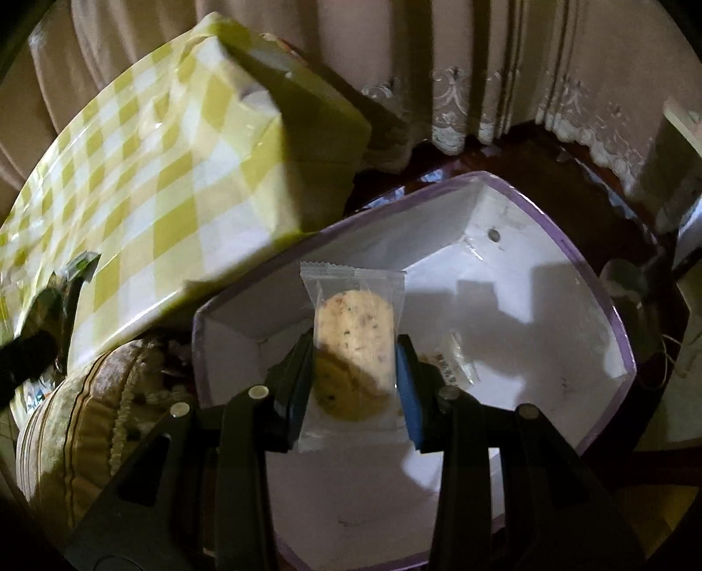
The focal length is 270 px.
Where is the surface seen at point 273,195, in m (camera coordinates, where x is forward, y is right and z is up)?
(0.197, -0.062, 0.062)

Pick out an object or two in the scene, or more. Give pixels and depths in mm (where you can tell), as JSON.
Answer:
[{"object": "table", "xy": [154, 175], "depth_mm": 274}, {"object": "brown patterned cushion", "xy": [97, 417]}, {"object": "clear-wrapped biscuit", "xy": [352, 338]}]

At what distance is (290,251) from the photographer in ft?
0.68

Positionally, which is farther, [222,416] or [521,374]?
[521,374]

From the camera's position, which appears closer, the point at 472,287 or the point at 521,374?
the point at 521,374

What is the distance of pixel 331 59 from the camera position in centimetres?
53.2

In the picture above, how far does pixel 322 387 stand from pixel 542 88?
150.0 cm

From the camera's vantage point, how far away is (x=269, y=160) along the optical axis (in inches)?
8.07

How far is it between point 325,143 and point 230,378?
1.127 feet

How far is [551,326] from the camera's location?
229mm

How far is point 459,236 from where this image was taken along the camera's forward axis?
0.31m

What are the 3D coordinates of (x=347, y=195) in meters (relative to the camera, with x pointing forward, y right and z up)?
(0.502, -0.014, 0.153)

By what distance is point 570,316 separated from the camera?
20.0 cm

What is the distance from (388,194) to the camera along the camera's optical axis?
3.576 ft

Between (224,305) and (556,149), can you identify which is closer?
(224,305)

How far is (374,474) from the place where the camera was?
20.3 centimetres

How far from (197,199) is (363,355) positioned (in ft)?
0.72

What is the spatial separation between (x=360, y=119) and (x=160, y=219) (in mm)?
320
